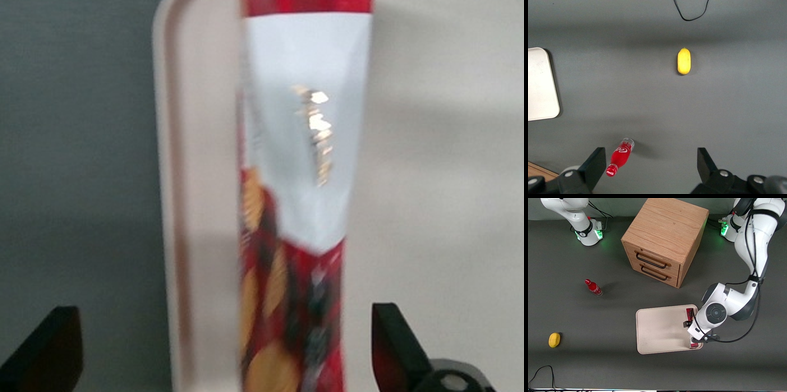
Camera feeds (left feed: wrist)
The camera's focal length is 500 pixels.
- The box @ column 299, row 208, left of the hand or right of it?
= right
